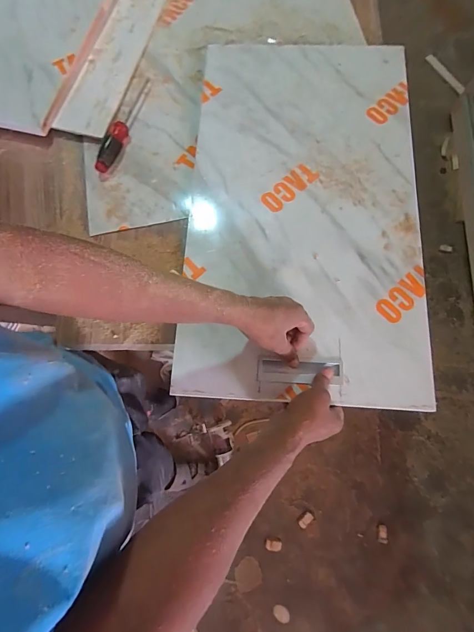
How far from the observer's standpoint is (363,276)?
54.8 centimetres

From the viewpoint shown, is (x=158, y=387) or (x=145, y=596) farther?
(x=158, y=387)

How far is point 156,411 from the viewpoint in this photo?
4.025 feet

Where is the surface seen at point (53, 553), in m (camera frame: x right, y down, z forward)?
(-0.119, 0.154, 0.214)

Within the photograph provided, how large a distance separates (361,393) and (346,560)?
1.062 m

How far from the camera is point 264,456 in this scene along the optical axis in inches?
14.83

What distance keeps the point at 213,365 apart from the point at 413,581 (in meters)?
1.371

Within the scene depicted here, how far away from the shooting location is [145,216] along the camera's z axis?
2.020ft

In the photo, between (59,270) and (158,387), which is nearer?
(59,270)

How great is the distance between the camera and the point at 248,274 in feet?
1.815

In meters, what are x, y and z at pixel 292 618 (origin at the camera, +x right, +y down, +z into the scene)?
(0.195, 1.066, 1.166)

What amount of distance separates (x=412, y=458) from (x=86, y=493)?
137.9cm

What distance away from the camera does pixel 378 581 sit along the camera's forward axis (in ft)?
3.743

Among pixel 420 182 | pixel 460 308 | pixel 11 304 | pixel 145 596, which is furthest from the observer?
pixel 420 182

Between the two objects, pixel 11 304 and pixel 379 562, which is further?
pixel 379 562

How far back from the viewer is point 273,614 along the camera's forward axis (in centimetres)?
115.8

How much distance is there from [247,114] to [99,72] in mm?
345

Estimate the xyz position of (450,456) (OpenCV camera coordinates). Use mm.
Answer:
(831, 544, 1283)

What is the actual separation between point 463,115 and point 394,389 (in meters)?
1.943

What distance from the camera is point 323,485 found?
124.6 centimetres

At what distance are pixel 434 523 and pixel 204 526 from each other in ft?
4.520

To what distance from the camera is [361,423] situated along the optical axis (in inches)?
52.34

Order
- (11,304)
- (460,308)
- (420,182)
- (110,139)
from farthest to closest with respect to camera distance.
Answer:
(420,182) > (460,308) > (110,139) > (11,304)
